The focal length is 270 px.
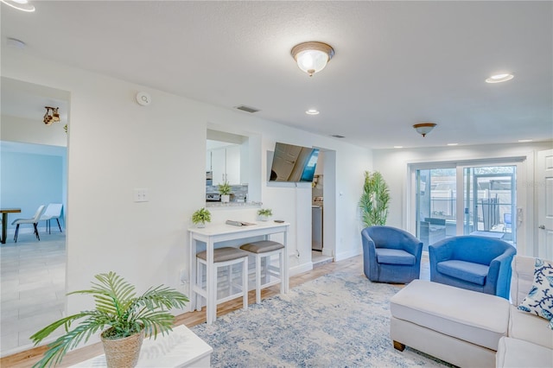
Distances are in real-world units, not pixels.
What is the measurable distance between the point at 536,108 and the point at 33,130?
6.90 meters

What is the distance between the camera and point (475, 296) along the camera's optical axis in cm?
226

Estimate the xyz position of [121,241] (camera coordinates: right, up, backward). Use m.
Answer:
(-1.42, -0.53, -2.45)

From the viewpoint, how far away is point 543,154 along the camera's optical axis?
4.43 meters

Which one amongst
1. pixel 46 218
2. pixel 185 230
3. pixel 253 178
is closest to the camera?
pixel 185 230

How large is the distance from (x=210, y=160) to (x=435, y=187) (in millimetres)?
4829

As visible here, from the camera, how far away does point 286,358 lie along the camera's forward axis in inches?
84.0

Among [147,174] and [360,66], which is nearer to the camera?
[360,66]

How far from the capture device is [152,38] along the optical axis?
1732 millimetres

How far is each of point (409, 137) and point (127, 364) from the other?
16.2 feet

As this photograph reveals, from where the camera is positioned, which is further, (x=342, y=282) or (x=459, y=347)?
(x=342, y=282)

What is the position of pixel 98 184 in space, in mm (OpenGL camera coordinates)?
(-1548, -4, -2328)

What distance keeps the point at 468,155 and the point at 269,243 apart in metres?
4.49

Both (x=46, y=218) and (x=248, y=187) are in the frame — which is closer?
(x=248, y=187)

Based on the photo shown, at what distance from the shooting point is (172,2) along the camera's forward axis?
1.39 meters

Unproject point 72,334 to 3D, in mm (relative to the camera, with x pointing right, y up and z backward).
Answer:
(-848, -626, -1108)

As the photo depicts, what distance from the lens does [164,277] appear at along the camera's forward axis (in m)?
2.74

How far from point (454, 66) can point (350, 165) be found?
141 inches

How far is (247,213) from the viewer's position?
3.59 meters

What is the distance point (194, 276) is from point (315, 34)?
101 inches

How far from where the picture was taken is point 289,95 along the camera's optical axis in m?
2.76

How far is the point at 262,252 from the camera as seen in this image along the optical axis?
317 centimetres

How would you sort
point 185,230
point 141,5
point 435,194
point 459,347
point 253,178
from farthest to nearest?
1. point 435,194
2. point 253,178
3. point 185,230
4. point 459,347
5. point 141,5
